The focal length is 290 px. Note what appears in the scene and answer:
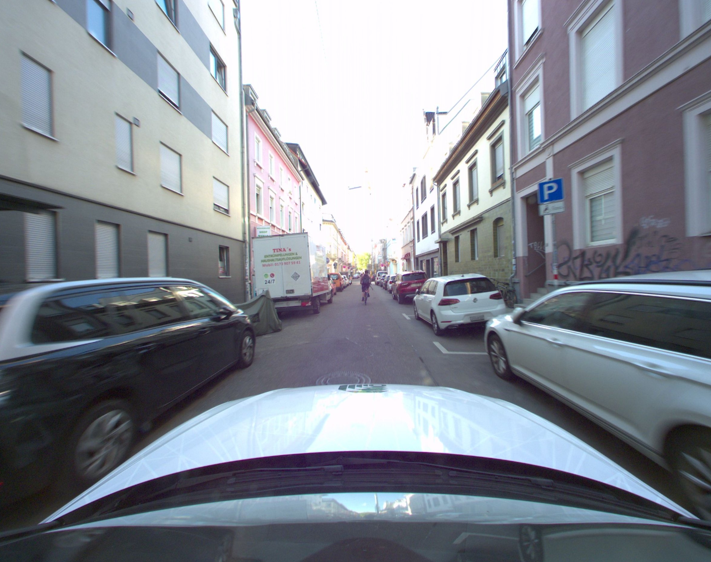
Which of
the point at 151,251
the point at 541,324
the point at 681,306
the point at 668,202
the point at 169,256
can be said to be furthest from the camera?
the point at 169,256

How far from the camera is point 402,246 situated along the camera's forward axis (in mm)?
41920

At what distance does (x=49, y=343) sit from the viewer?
2.11 meters

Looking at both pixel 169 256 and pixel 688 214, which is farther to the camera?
pixel 169 256

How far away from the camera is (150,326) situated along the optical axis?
3079mm

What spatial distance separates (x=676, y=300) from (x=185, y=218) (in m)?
12.0

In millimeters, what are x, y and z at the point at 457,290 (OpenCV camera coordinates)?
(2472, 228, 7047)

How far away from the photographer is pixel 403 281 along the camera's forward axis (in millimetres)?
14947

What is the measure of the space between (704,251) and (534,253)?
5648 mm

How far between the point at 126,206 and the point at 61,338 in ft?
23.6

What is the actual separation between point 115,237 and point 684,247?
12.1 meters

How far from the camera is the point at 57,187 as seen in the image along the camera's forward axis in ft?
19.9

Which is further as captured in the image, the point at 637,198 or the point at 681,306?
the point at 637,198

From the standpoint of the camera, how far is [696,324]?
180cm

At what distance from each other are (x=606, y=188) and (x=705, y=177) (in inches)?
80.9

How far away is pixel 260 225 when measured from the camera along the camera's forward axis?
17294 millimetres

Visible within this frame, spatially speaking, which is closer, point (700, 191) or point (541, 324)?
point (541, 324)

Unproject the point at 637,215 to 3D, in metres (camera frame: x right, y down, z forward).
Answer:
(5.74, -1.31, 5.84)

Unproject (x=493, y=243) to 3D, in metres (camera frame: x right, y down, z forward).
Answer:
(6.00, -1.60, 12.56)

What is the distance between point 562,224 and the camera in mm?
8085

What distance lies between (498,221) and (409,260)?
80.7 feet

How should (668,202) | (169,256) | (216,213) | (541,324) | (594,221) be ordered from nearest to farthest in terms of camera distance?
(541,324) < (668,202) < (594,221) < (169,256) < (216,213)

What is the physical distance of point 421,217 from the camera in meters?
27.9
